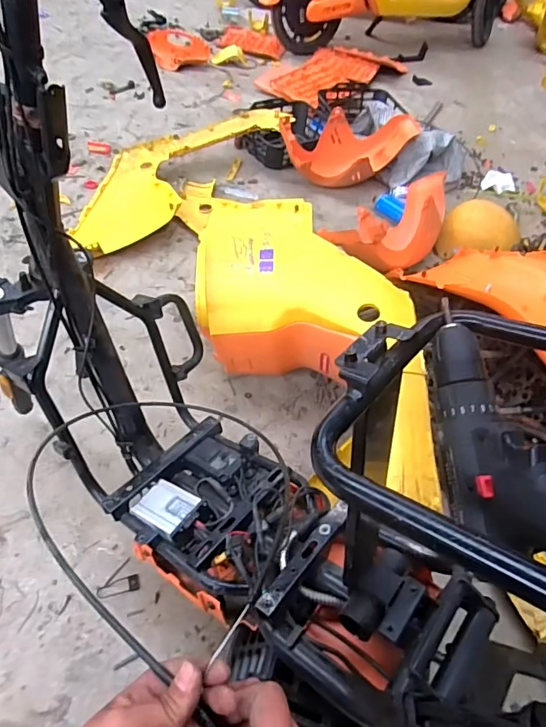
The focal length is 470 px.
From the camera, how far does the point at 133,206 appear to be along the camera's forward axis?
1.34 m

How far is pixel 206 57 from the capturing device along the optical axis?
7.150 feet

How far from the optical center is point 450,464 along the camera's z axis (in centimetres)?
34.1

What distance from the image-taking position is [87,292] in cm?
65.5

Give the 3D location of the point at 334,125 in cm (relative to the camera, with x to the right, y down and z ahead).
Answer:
(20.8, -81.2, 159.4)

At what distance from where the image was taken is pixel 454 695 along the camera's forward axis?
45.4 centimetres

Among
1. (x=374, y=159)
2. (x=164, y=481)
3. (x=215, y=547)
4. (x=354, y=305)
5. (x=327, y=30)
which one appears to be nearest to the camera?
(x=215, y=547)

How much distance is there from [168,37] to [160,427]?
210.2 cm

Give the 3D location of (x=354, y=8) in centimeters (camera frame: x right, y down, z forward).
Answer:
(37.8, -165.1, 217.5)

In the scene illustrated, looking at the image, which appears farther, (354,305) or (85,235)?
(85,235)

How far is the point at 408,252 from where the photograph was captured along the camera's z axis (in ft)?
4.09

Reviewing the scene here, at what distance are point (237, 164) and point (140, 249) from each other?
1.807ft

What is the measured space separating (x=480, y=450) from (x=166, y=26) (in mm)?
2753

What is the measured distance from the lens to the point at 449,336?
0.37 metres

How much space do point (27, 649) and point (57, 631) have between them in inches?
1.80

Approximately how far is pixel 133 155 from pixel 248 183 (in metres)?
0.38

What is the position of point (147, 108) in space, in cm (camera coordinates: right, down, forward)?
(-49.0, -99.0, 181.9)

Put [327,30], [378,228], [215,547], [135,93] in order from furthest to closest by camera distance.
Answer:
[327,30] → [135,93] → [378,228] → [215,547]

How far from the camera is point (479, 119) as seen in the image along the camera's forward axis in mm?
2031

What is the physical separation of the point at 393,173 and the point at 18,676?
1681 millimetres

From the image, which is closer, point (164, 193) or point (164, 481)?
point (164, 481)

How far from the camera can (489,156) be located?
185.9 cm

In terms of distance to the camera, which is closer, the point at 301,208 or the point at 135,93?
the point at 301,208
